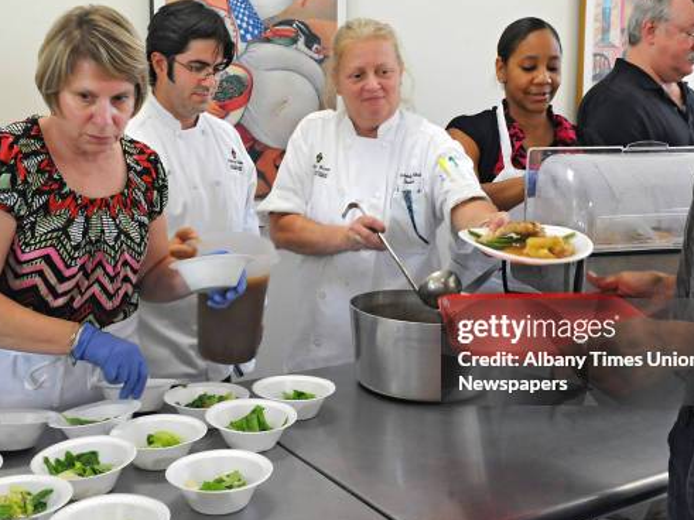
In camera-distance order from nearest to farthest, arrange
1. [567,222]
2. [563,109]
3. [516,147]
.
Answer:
[567,222] → [516,147] → [563,109]

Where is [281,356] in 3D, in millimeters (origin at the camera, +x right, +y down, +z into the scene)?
(-247, 367, 2849)

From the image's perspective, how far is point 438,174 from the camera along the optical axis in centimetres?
208

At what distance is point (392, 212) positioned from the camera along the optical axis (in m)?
2.12

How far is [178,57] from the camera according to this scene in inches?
77.0

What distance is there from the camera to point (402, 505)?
1079 mm

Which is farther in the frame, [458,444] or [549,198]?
[549,198]

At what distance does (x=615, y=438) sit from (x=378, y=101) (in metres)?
1.12

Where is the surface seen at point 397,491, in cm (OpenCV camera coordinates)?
(8, 35, 112)

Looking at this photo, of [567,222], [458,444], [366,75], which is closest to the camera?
[458,444]

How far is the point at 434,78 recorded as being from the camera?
308 centimetres

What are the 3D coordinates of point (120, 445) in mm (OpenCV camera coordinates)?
(-347, 286, 1160)

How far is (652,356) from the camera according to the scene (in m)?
1.06

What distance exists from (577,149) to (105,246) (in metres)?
1.03

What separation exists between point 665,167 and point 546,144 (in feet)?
3.01

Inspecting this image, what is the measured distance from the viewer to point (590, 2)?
11.2ft

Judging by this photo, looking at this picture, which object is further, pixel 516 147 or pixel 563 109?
pixel 563 109

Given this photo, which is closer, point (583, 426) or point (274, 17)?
point (583, 426)

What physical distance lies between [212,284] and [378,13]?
71.8 inches

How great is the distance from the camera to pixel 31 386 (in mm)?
1520

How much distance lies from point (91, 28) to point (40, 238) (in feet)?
1.34

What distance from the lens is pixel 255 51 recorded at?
2.68 m

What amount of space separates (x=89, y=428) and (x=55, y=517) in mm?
307
